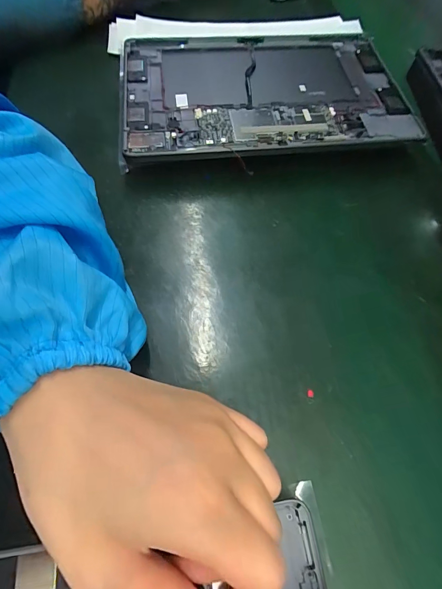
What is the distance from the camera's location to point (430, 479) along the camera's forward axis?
192 millimetres

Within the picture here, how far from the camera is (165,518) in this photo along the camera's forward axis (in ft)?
0.368

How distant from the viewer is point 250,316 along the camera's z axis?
232mm

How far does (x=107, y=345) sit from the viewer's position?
162 millimetres

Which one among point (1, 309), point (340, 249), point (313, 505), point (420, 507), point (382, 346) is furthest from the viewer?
point (340, 249)

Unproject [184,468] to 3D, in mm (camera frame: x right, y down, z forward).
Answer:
(-13, 60, 118)

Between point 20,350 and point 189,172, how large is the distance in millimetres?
194

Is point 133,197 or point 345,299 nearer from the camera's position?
point 345,299

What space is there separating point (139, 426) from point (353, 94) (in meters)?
0.347

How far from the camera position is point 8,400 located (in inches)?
5.05

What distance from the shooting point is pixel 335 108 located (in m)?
0.302

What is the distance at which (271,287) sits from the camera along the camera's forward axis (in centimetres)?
24.2

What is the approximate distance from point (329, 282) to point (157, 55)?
0.292m

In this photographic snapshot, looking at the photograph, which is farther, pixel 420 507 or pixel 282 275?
pixel 282 275

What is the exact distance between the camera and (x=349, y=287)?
0.244 m

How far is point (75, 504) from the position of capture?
0.115 metres

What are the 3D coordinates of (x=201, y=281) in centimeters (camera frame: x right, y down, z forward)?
(-1.4, -1.0, 24.2)

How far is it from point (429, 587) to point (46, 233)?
0.848 feet

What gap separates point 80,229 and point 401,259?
0.749 feet

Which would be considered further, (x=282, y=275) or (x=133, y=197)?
(x=133, y=197)

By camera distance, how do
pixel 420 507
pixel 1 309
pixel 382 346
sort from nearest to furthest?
1. pixel 1 309
2. pixel 420 507
3. pixel 382 346

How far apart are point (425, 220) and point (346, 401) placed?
0.553 ft

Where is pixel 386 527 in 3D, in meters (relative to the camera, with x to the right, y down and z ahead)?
(0.089, 0.124, 0.181)
